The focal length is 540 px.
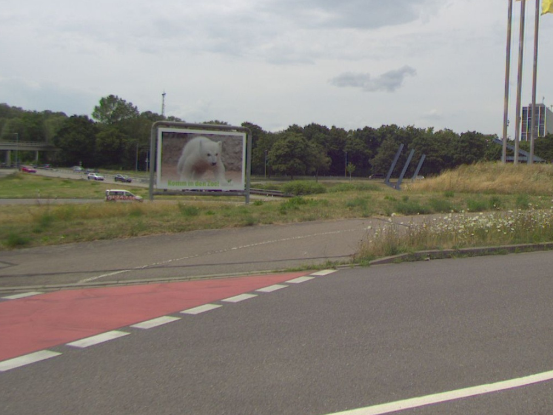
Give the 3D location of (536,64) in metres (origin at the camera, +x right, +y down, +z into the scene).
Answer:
(20.02, -10.54, 39.03)

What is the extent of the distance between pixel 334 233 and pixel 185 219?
174 inches

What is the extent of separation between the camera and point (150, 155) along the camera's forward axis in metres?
47.7

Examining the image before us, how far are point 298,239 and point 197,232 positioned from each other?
7.98 feet

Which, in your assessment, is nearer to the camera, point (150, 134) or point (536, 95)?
point (536, 95)

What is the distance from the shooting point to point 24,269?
9.82 meters

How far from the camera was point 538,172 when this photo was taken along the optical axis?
94.4ft

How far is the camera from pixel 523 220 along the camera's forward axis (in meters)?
11.7

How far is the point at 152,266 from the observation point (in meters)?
9.83

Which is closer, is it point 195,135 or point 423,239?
point 423,239

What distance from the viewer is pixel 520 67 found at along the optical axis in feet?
111

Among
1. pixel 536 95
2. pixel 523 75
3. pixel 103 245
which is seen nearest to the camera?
pixel 103 245

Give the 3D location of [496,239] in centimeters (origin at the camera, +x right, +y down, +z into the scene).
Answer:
(455, 66, 1080)

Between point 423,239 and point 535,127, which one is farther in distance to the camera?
point 535,127

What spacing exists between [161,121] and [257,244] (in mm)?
38162

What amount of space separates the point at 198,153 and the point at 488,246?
132 ft

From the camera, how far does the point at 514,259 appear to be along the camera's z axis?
9.49 meters

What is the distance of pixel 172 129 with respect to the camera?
4807 centimetres

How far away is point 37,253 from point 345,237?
19.8ft

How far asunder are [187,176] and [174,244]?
37.7 m

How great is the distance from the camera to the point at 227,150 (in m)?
49.6

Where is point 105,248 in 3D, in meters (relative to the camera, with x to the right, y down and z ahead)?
(-3.29, 0.75, 11.43)

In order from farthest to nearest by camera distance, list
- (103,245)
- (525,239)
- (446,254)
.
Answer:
(103,245) > (525,239) > (446,254)
